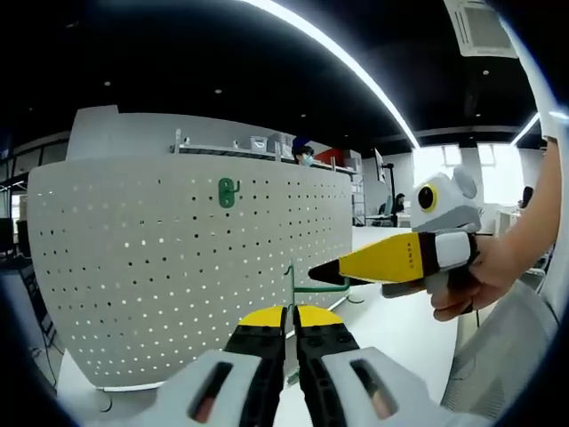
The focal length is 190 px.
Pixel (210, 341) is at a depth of 0.246 m.
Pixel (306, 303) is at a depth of 0.402 m.
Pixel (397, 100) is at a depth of 2.521 m.
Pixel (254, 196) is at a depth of 0.309 m.
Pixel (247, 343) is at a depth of 0.067 m.
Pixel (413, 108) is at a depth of 2.671 m.
